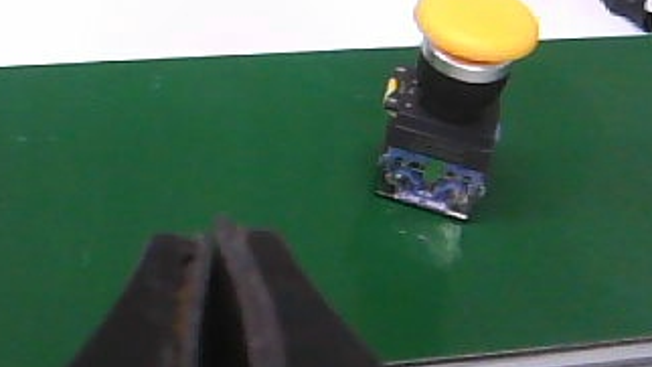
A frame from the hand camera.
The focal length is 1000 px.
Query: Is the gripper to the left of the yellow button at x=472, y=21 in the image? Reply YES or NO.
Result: YES.
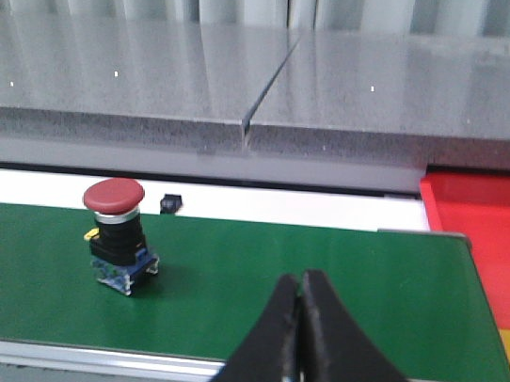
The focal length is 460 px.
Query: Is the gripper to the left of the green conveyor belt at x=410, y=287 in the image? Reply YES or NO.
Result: YES.
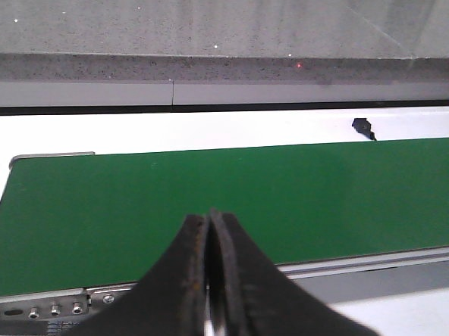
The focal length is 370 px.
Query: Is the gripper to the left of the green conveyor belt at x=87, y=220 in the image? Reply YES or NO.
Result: NO.
